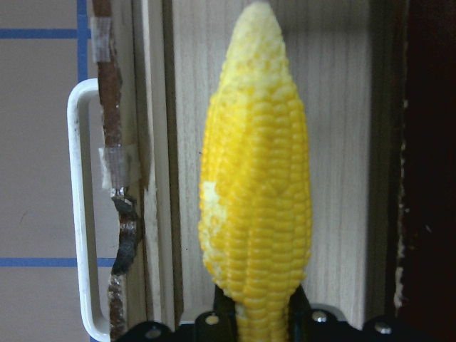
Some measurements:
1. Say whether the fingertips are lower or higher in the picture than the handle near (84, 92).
Lower.
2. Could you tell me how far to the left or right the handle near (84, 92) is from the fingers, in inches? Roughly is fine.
4 in left.
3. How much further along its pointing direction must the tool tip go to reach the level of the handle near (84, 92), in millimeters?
48 mm.
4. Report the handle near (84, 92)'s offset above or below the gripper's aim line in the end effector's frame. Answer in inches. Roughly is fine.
4 in up.
